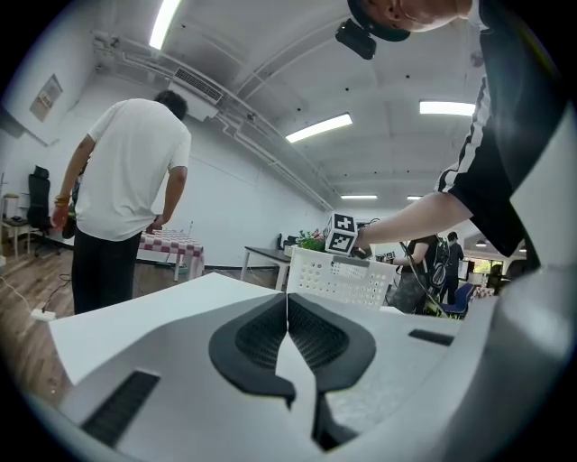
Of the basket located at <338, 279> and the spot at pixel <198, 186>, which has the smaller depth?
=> the basket located at <338, 279>
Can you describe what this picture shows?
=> A fisheye view past black gripper jaws shows a bright room with several people, one reaching over a pale plastic basket and another in a white shirt standing with their back turned.
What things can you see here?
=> People, a plastic basket, tables, ceiling lights, a patterned cube, black gripper jaws
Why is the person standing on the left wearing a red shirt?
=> Their shirt is white, not red.
